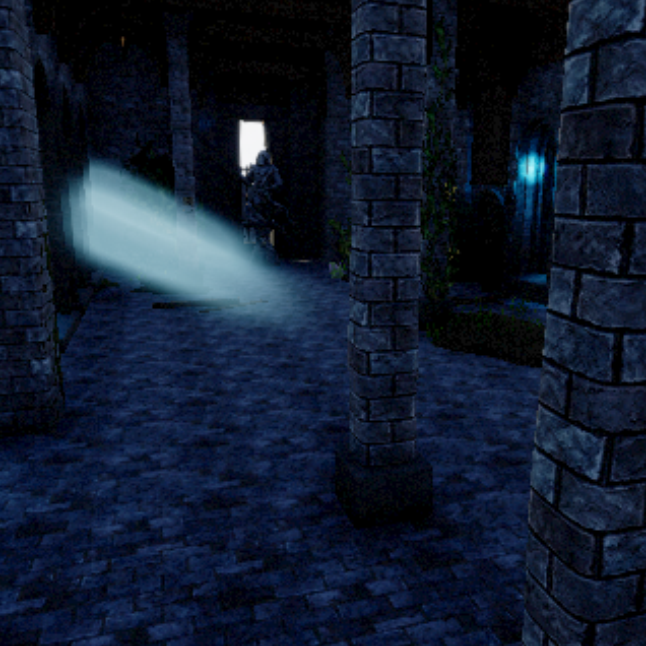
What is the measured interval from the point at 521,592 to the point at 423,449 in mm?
2705

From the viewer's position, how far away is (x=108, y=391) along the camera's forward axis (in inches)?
378

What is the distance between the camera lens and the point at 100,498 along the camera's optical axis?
6301 mm

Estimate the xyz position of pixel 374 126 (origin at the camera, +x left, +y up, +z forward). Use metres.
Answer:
(-0.42, 1.50, 5.00)

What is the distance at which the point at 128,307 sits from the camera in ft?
52.7

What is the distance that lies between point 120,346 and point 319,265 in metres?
13.3

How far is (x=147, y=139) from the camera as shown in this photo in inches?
874

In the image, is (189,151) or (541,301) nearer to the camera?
(541,301)

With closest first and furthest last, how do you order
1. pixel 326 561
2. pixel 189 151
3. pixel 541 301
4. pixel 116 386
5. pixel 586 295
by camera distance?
pixel 586 295, pixel 326 561, pixel 116 386, pixel 541 301, pixel 189 151

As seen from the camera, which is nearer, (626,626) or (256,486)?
(626,626)

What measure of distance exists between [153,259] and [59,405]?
48.8 ft

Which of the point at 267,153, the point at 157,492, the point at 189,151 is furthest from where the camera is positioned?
the point at 267,153

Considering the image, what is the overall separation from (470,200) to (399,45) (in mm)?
15919

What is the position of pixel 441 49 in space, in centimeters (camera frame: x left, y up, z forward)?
(-244, 545, 1292)

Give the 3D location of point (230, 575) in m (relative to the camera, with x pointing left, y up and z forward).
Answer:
(0.66, -1.90, 4.96)

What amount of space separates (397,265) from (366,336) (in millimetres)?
632

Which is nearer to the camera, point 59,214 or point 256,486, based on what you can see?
point 256,486

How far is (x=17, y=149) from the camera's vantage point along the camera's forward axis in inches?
290

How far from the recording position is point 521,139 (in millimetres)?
16400

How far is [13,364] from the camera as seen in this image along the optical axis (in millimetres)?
7778

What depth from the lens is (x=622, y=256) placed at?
2249 mm

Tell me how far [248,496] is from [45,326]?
3366 mm

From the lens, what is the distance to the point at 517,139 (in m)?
17.0
